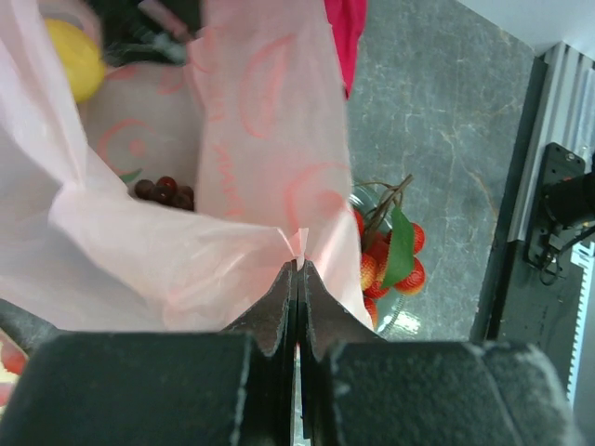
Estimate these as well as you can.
**Distance, the surface at (471, 220) to the surface at (385, 276)? Reply in plain English.**
A string stretched from the surface at (471, 220) to the surface at (385, 276) would measure 0.231 meters.

**The surface at (385, 276) closer than the surface at (108, 20)?**
no

**In terms of distance to the camera, which is greater: the surface at (564, 321) or the surface at (574, 139)? Reply in plain English.**
Of the surface at (564, 321) and the surface at (574, 139), the one with the larger depth is the surface at (574, 139).

**I want to know how far the surface at (374, 334) is from the surface at (461, 137). Reply in plain English.**
The real-world distance between the surface at (374, 334) and the surface at (461, 137) is approximately 0.503 meters.

**How far is it from the surface at (564, 321) over to the surface at (574, 139)? Reply in plain English.**
In the real scene, the surface at (564, 321) and the surface at (574, 139) are separated by 0.288 meters, point to point.

**Need depth of the surface at (374, 334) from the camera. Reply in plain English.**
The surface at (374, 334) appears at a camera distance of 0.078 meters.

